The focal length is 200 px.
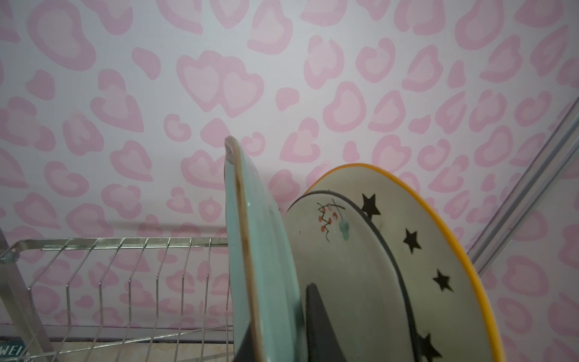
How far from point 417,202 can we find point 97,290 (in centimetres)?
57.6

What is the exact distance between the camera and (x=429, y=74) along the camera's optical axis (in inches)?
12.54

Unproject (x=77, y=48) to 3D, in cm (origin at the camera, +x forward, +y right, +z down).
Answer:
(26.0, -27.0, -16.2)

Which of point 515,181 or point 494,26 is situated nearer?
point 494,26

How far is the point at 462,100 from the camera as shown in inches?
13.28

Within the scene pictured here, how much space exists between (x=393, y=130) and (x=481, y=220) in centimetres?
30.6

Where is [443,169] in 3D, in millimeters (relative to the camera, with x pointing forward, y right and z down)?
(384, 297, -24)

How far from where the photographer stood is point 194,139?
0.32 m

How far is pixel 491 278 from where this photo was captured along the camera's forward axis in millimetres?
453

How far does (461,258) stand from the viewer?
0.09 meters

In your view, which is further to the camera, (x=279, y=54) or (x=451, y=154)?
(x=451, y=154)

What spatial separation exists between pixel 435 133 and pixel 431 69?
99mm

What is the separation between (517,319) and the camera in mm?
404

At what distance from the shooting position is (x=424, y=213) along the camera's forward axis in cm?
11.1

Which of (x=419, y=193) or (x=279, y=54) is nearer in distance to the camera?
(x=279, y=54)

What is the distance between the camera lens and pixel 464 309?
89 mm

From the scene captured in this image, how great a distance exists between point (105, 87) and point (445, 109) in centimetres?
52.3

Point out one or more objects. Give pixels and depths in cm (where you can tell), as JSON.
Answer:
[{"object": "white floral plate", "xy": [344, 266]}, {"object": "star plate", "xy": [400, 213], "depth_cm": 12.7}, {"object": "pale teal plate", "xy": [266, 266]}]
